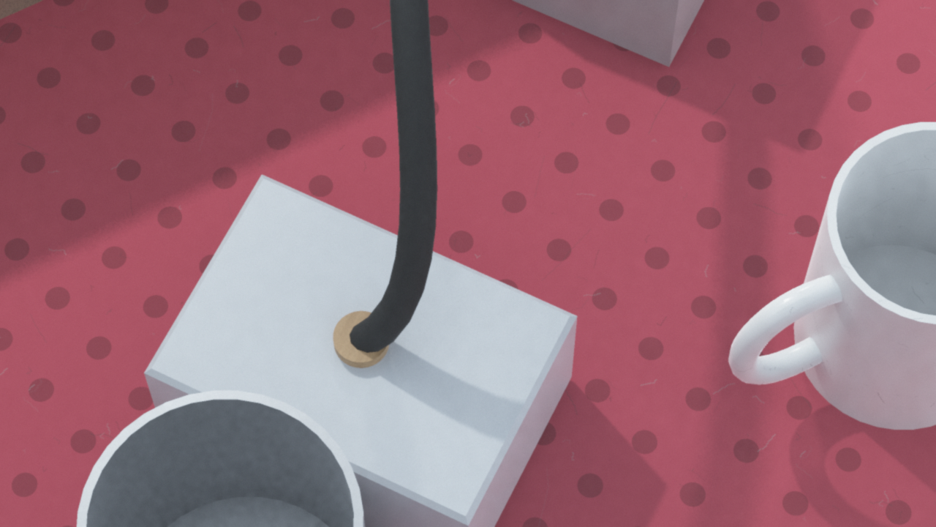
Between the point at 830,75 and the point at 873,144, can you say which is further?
the point at 830,75

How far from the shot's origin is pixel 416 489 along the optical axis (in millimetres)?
833

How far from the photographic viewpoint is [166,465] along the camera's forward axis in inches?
33.12

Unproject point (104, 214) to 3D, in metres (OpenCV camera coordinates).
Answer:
(-0.137, -0.018, 0.942)

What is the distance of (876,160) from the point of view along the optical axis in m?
0.859

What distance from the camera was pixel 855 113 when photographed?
0.960 metres

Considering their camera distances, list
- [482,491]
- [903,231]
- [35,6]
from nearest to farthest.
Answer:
[482,491] → [903,231] → [35,6]

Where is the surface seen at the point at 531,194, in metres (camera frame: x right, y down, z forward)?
(0.024, -0.026, 0.945)

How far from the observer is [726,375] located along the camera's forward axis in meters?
0.914

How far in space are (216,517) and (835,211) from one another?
244 mm

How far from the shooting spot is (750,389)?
2.992ft

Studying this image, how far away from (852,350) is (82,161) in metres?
0.301

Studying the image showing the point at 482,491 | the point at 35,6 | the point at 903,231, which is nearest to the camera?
the point at 482,491

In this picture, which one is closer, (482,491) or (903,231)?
(482,491)

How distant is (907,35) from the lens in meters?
0.974

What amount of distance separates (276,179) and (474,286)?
119mm

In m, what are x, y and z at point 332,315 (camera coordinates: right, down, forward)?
(-0.047, 0.018, 0.860)

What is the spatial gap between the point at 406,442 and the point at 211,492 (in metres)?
0.083

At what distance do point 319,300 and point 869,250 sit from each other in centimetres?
21.3

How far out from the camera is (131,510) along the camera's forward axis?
844 millimetres

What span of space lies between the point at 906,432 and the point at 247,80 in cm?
28.4

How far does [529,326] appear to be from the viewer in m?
0.858
